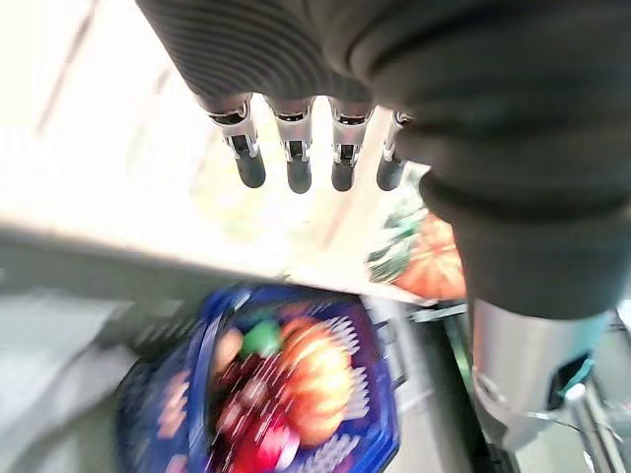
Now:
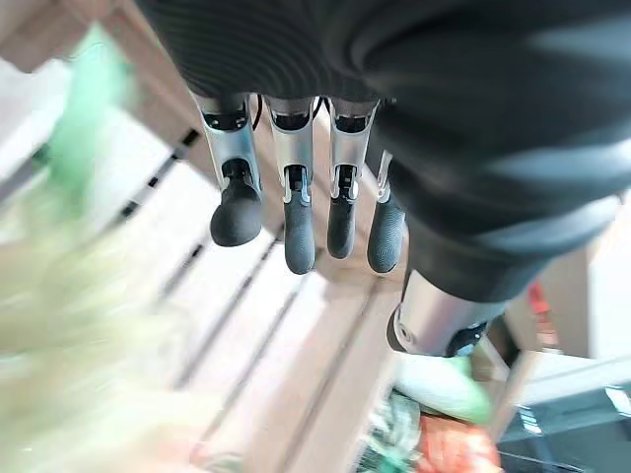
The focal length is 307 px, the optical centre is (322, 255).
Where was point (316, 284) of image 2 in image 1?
hidden
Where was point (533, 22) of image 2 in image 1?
on the gripper
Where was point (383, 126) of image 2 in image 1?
on the gripper
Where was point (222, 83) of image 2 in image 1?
on the gripper
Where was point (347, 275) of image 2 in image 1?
hidden
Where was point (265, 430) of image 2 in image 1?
[315, 219]
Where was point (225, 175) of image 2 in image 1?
on the gripper
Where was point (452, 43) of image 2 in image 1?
on the gripper
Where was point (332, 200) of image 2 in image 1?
moved
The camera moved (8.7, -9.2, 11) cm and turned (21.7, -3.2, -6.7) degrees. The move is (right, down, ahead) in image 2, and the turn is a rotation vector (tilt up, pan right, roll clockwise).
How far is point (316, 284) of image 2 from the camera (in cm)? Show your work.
In image 1: hidden, so can't triangulate
Estimated depth: about 44.7 cm
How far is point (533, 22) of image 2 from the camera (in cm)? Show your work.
In image 1: it moves with the camera, so can't triangulate
Estimated depth: about 3.6 cm
